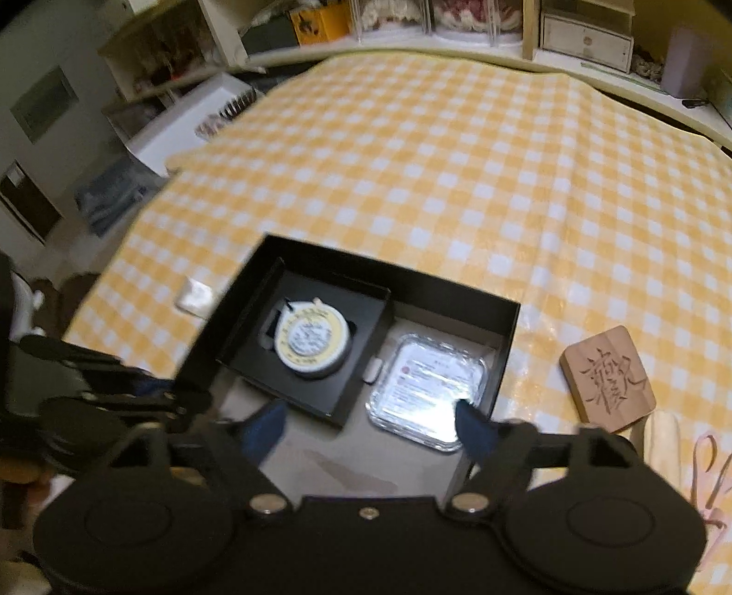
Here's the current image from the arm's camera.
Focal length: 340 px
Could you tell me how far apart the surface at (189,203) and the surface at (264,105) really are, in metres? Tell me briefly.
The straight-line distance between the surface at (189,203) and the surface at (264,105) is 0.229 metres.
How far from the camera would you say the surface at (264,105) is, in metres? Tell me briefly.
Seen from the camera, the surface at (264,105) lies at a depth of 0.500 metres.
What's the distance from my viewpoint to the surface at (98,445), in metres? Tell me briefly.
From the lens, the surface at (98,445) is about 0.108 metres away.
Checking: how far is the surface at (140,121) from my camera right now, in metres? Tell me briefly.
The surface at (140,121) appears at a camera distance of 1.086 metres.
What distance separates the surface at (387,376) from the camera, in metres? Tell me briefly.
Seen from the camera, the surface at (387,376) lies at a depth of 0.251 metres.
